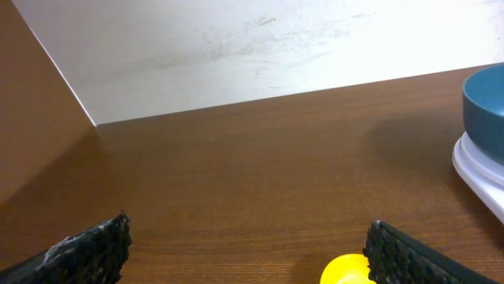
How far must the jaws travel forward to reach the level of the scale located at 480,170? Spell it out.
sixteen centimetres
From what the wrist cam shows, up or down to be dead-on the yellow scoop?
down
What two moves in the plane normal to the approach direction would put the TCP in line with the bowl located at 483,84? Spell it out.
right: twenty-eight centimetres; up: zero centimetres
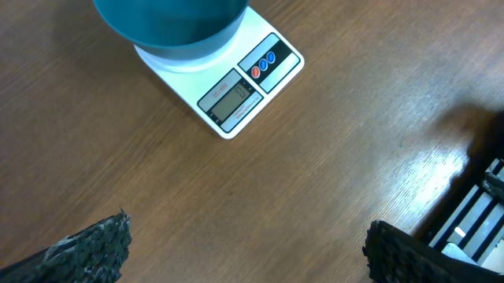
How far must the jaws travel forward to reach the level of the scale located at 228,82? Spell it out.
twenty-six centimetres
